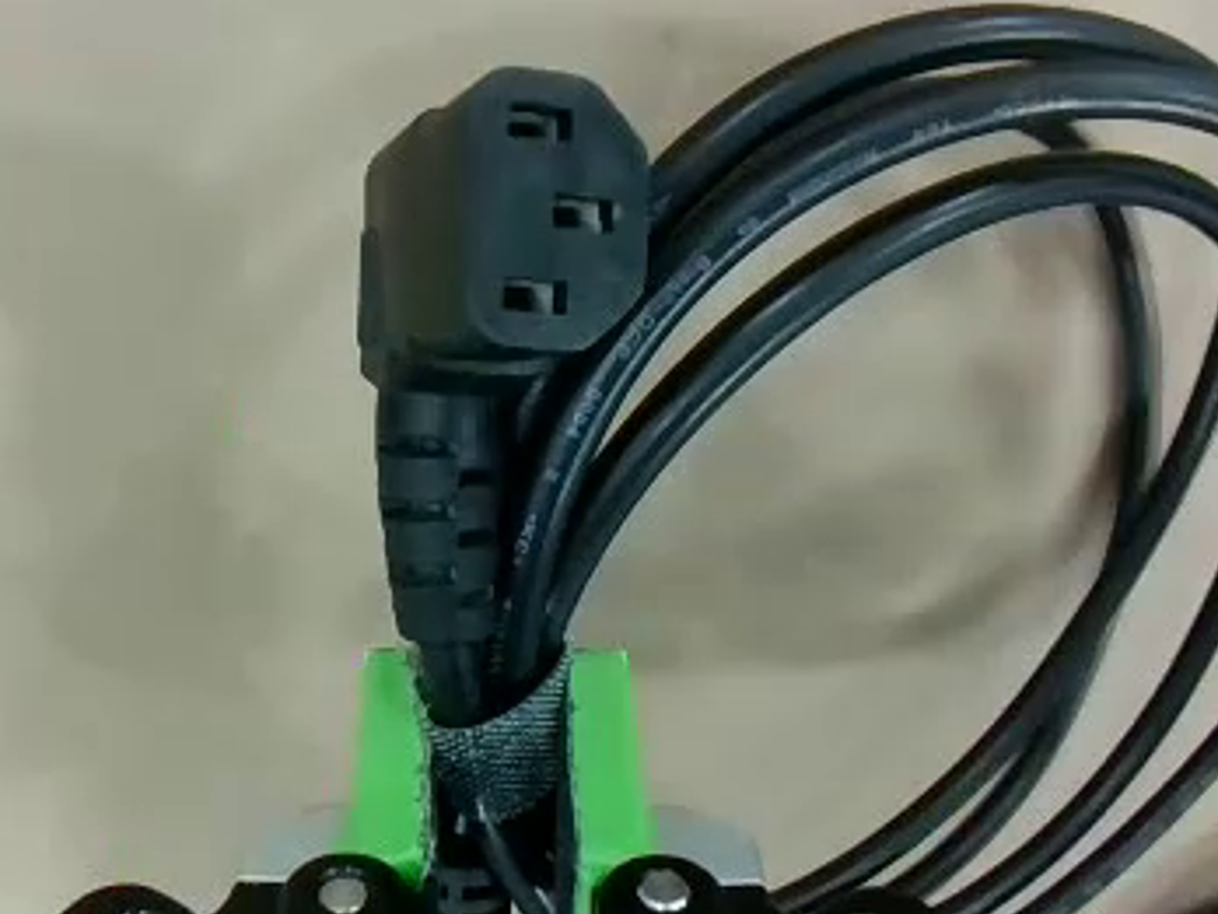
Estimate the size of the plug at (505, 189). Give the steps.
Real size ≈ 2.9 cm
Endpoints: (498, 385), (510, 67)
Size in the image = √((510 - 498)² + (385 - 67)²) = 318 px
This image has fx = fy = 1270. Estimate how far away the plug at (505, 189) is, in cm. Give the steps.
Depth = focal length · real size / size in the image = 1270 · 2.9 / 318 = 11.6 cm
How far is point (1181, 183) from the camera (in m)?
0.134
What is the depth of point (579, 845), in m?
0.119
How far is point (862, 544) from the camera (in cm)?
21.0
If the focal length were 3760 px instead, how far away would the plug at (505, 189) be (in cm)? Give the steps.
Depth = focal length · real size / size in the image = 3760 · 2.9 / 318 = 34.3 cm
